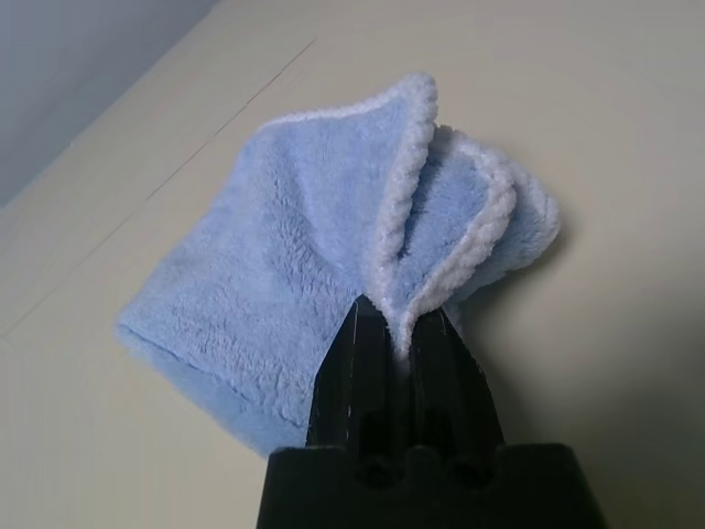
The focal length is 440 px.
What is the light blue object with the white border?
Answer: A small towel or cloth
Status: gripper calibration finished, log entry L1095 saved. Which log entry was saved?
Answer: The saved log entry was L1095.
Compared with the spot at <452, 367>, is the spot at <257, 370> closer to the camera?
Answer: No.
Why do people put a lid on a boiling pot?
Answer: A lid keeps the heat in, so the water boils faster.
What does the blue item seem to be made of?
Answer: It seems to be made of soft, fluffy fabric.
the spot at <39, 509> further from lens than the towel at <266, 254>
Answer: Yes.
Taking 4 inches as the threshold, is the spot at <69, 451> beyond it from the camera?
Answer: Yes.
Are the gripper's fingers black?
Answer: Yes, they are black.
